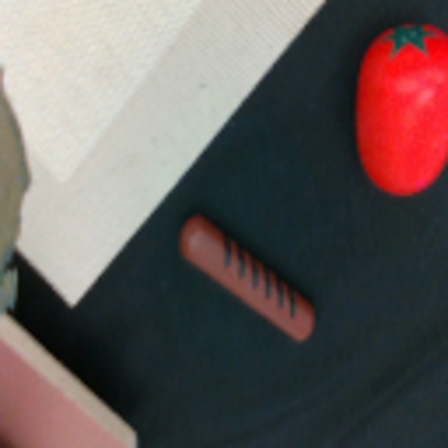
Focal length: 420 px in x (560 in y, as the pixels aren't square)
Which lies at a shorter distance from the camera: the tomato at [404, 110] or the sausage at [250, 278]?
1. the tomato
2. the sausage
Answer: 1. the tomato
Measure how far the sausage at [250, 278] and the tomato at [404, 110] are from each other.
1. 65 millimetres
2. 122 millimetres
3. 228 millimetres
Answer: 2. 122 millimetres
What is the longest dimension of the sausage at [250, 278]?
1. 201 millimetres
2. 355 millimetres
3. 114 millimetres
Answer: 3. 114 millimetres
